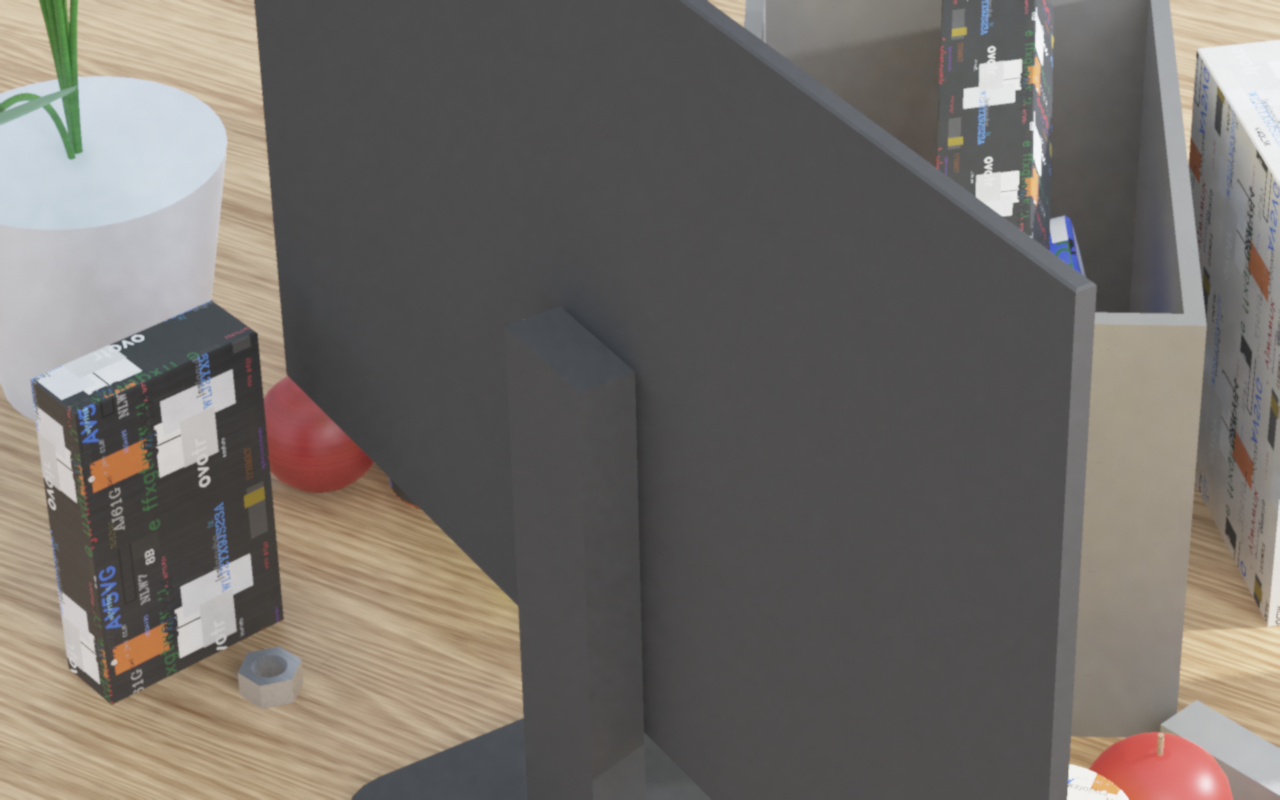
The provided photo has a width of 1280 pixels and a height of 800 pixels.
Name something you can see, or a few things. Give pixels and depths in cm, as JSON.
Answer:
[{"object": "box", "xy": [159, 499], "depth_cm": 170.3}]

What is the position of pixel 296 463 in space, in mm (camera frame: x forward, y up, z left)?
(1842, -30, 165)

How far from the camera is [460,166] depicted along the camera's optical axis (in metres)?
1.536

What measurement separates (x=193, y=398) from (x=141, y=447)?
0.104 feet

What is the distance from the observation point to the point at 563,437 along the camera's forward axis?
146.9cm

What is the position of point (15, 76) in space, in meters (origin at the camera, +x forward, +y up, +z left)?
(2.219, 0.187, 0.361)

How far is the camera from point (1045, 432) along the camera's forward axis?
1216mm

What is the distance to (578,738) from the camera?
1.550 metres

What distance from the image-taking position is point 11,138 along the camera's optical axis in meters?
1.899

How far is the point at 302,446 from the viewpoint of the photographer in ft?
6.028

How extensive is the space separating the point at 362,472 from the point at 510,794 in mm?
247

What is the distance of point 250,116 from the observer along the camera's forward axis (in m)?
2.175

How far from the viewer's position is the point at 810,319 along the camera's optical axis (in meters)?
1.326

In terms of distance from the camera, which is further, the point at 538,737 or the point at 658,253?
the point at 538,737

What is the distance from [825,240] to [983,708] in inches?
6.63

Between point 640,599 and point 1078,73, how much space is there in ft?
1.510

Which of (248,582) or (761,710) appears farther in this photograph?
(248,582)
